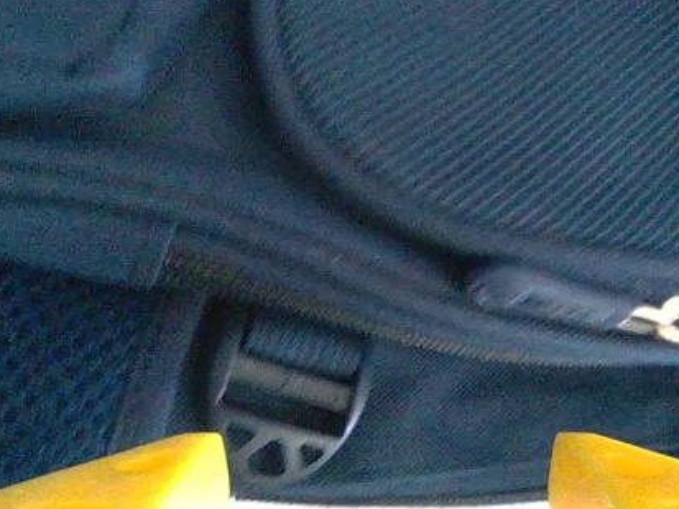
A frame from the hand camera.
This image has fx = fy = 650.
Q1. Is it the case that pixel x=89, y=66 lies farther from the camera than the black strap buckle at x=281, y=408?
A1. No

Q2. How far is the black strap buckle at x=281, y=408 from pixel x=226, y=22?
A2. 7.2 centimeters

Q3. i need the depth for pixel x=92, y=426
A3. 11.2 centimeters

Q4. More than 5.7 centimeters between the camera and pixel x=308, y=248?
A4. Yes

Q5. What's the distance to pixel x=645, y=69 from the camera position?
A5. 11.8 centimeters

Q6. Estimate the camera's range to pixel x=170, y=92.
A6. 11.1 centimeters

